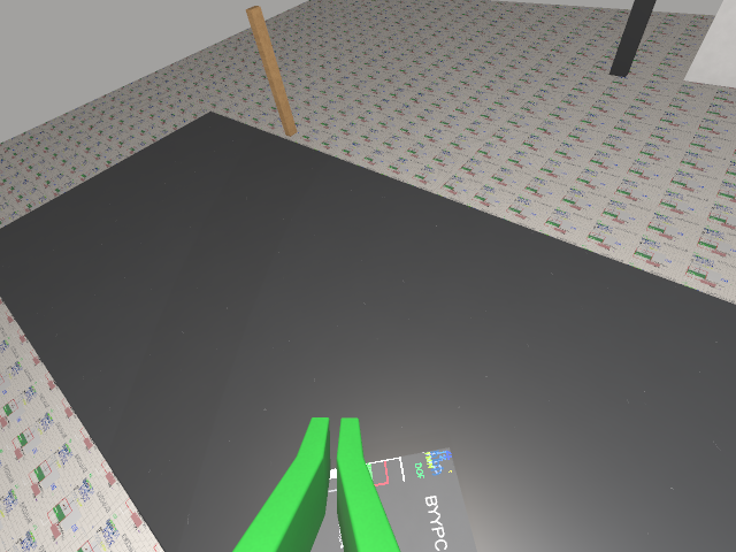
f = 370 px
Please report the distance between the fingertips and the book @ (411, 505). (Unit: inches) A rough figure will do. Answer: 12
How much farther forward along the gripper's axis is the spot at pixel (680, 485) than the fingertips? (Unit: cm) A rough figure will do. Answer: 18
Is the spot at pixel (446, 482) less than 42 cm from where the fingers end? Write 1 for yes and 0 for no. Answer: 1
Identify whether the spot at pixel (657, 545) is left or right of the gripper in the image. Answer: right
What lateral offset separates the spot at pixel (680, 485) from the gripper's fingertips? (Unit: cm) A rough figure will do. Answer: right 31
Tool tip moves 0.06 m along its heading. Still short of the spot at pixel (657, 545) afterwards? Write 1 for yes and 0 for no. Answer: 1
